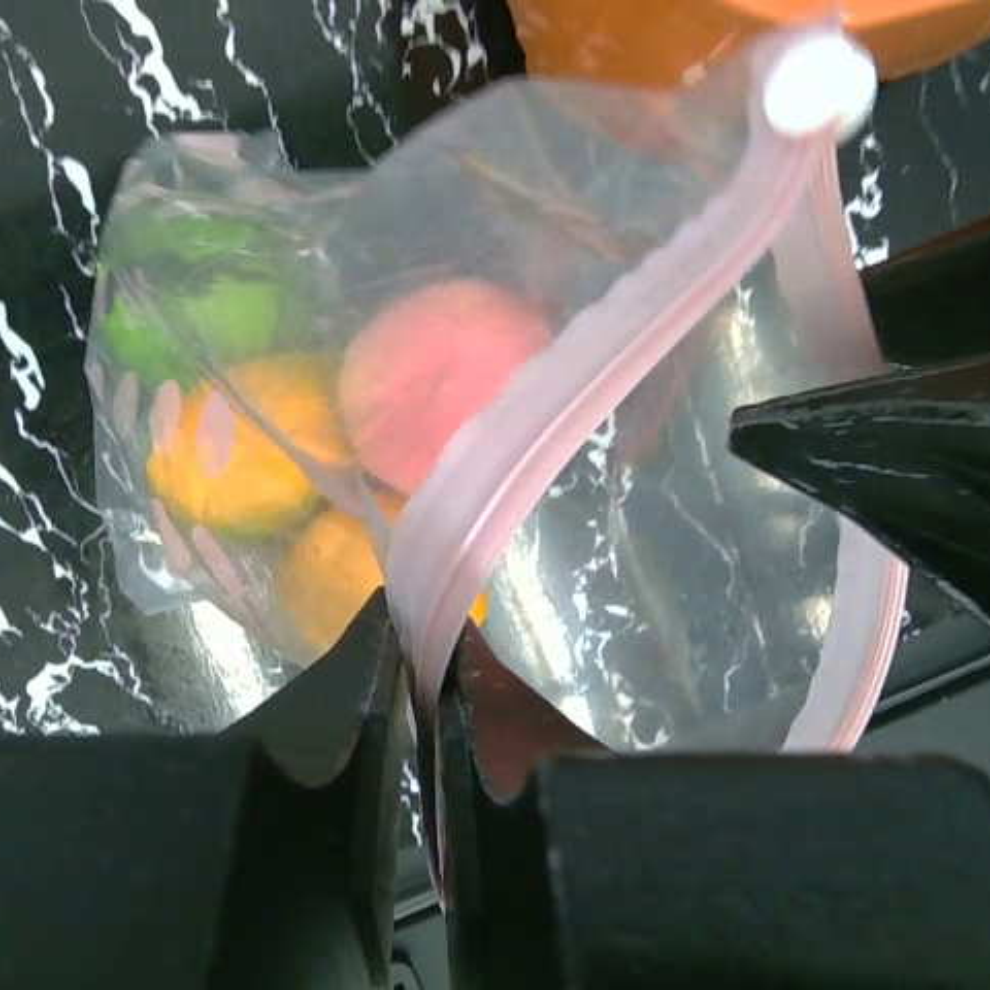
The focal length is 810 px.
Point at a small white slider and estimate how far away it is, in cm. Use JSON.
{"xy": [817, 83], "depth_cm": 13.5}
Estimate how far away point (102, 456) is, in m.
0.378
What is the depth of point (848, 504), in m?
0.153
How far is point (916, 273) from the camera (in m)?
0.158
